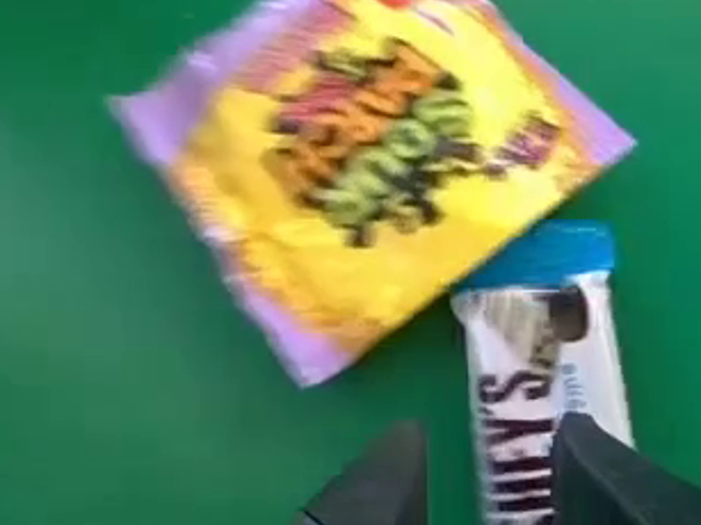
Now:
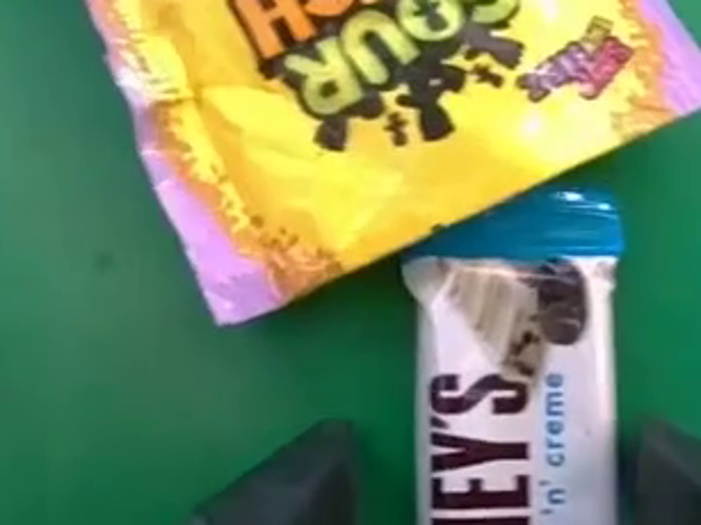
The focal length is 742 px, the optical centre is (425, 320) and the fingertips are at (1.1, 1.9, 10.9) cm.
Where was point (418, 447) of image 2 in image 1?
[474, 433]
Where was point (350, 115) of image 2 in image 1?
[368, 221]
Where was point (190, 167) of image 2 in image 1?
[262, 282]
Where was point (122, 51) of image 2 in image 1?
[199, 213]
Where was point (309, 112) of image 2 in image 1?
[338, 226]
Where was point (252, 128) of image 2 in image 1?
[302, 246]
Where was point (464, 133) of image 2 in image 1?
[451, 215]
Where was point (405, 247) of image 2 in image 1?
[430, 301]
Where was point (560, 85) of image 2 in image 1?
[512, 165]
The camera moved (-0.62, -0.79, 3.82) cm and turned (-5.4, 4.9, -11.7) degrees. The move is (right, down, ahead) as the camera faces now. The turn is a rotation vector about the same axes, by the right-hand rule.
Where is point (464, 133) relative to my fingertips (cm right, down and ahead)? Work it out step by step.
Match in image 1: (451, 215)
Lens distortion: small
With the camera's turn undone = (451, 215) rotated by (5.4, -4.9, 11.7) degrees = (416, 144)
Shift in x = 416 − 464 = -48 px
Pixels from centre = 416 − 425 = -9 px
Depth = (focal length × move right − pixels from centre × move ahead) / shift = (742 × (-0.62) − (-9) × 3.82) / (-48) = (-460.04 − (-34.38)) / (-48) = -425.66 / (-48) = 8.9 cm
Right of the camera = (x − centre x) × depth / focal length = (464 − 425) × 8.9 / 742 = 0.5 cm
Down from the camera = (y − centre y) × depth / focal length = (133 − 320) × 8.9 / 742 = -2.2 cm
From the fingertips = (right, down, depth) − fingertips = (0.5, -2.2, 8.9) − (1.1, 1.9, 10.9) = (-0.6, -4.1, -2.0) cm
Is that point where the fingertips would close? no
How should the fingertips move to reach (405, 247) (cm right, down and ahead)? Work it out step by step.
Match in image 1: (430, 301)
Lens distortion: small
With the camera's turn undone = (430, 301) rotated by (5.4, -4.9, 11.7) degrees = (378, 226)
Shift in x = 378 − 405 = -27 px
Pixels from centre = 378 − 425 = -47 px
Depth = (focal length × move right − pixels from centre × move ahead) / shift = (742 × (-0.62) − (-47) × 3.82) / (-27) = (-460.04 − (-179.54)) / (-27) = -280.5 / (-27) = 10.4 cm
Right of the camera = (x − centre x) × depth / focal length = (405 − 425) × 10.4 / 742 = -0.3 cm
Down from the camera = (y − centre y) × depth / focal length = (247 − 320) × 10.4 / 742 = -1.0 cm
From the fingertips = (right, down, depth) − fingertips = (-0.3, -1.0, 10.4) − (1.1, 1.9, 10.9) = (-1.4, -2.9, -0.5) cm
Is that point where the fingertips would close? no
